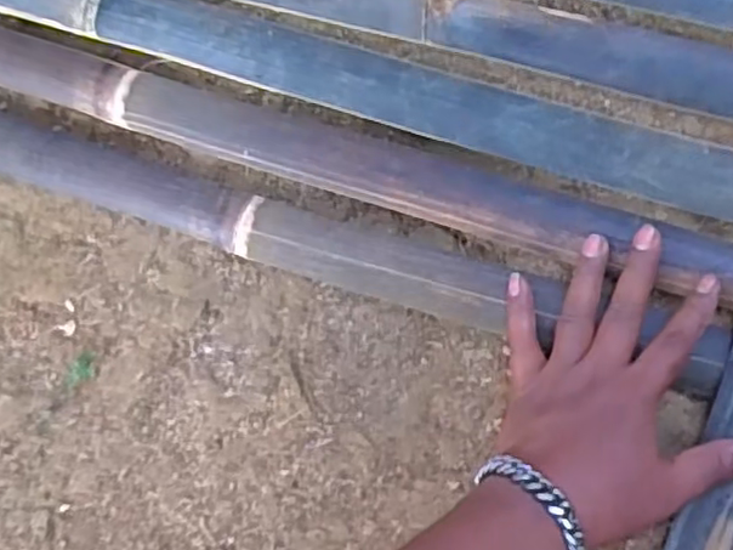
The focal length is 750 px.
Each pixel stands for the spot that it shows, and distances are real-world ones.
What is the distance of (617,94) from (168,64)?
1.020 feet

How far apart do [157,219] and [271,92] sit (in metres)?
0.114

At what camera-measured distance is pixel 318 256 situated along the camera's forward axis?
19.20 inches

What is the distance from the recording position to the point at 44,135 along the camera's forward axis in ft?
1.858

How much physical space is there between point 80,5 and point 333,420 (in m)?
0.332

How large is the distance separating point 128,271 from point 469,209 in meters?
0.243

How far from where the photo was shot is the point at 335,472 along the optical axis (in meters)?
0.489

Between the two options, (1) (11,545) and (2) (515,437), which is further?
(1) (11,545)

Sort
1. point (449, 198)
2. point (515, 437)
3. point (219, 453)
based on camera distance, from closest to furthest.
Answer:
point (515, 437) < point (449, 198) < point (219, 453)

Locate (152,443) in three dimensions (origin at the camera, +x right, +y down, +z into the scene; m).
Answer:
(-0.134, 0.109, 0.531)

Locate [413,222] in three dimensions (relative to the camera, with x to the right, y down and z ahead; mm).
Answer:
(34, -35, 495)

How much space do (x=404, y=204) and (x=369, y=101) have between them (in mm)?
70

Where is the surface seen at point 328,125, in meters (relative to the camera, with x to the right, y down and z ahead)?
(-0.021, -0.100, 0.509)

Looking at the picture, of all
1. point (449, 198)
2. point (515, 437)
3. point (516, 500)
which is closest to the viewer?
point (516, 500)

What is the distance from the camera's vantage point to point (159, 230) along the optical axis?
54.4cm

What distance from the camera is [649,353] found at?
40.1cm

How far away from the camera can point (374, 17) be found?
49.8 cm

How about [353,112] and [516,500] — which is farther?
[353,112]

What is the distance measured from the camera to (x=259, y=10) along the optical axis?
528 millimetres

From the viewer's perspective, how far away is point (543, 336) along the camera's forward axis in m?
0.442

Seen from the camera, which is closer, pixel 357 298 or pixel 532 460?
pixel 532 460

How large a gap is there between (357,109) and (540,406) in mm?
222

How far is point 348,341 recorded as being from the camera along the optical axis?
1.634 ft
